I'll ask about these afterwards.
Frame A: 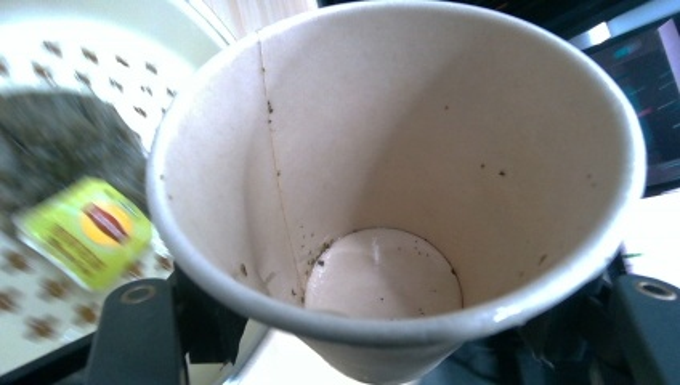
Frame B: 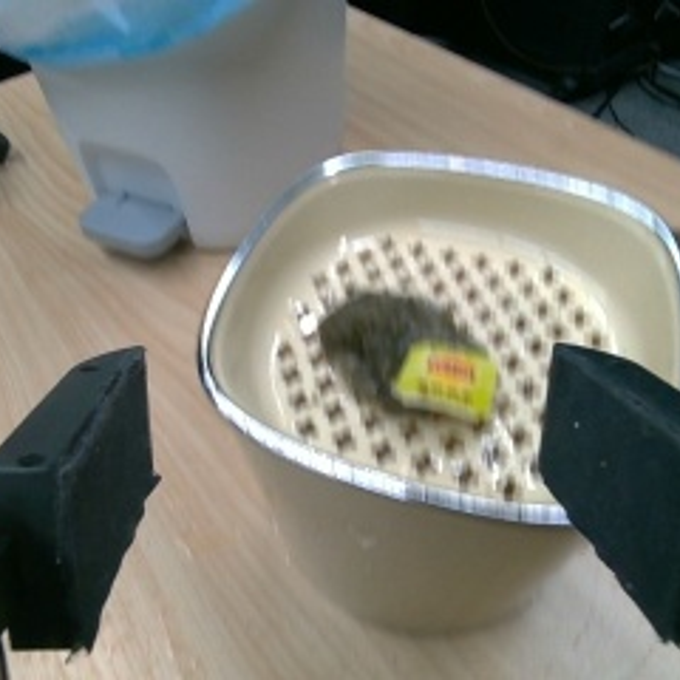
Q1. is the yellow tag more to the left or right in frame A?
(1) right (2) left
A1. 2

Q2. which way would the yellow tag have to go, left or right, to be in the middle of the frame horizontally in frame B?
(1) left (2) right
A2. 1

